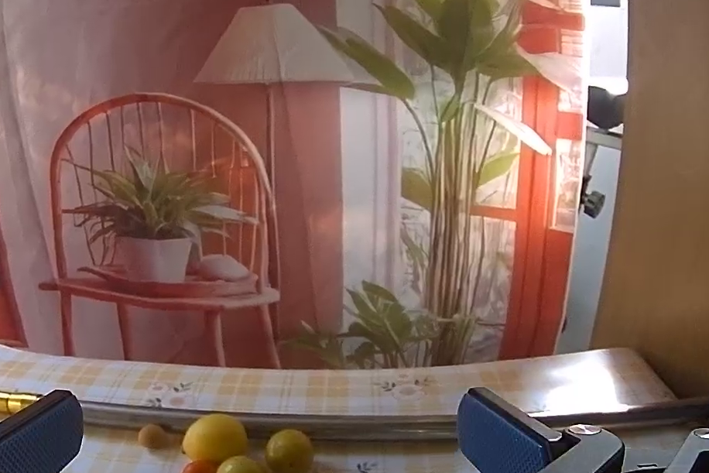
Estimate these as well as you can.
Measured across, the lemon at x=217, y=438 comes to 6.0 cm.
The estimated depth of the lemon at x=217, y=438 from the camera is 52.6 cm.
